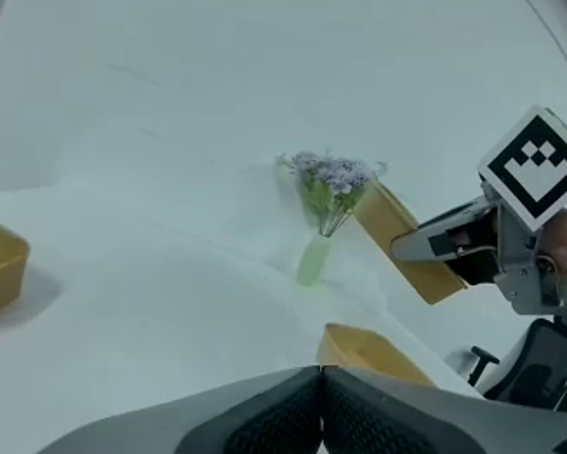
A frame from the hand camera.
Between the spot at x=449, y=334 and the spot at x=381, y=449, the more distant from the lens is the spot at x=449, y=334.
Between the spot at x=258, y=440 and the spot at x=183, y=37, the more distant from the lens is the spot at x=183, y=37.
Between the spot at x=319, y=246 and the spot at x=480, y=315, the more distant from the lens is the spot at x=480, y=315.
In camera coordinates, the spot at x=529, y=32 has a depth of 70.6 cm.
